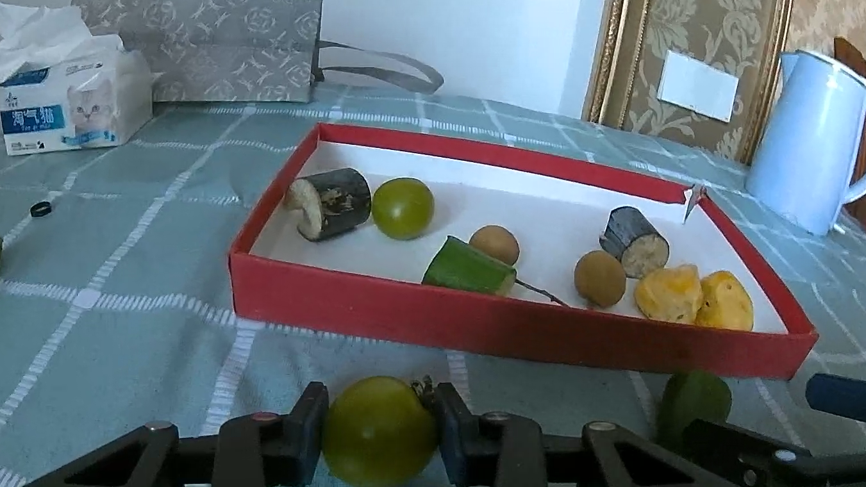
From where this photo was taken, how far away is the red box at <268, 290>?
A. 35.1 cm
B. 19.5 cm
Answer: B. 19.5 cm
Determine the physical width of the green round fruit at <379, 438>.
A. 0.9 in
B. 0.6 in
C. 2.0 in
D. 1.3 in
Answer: D. 1.3 in
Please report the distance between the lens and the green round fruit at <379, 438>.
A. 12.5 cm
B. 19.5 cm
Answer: A. 12.5 cm
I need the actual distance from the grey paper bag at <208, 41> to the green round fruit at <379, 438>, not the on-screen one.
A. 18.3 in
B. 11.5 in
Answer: A. 18.3 in
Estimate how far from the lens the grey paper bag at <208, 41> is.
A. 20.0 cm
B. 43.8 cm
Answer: B. 43.8 cm
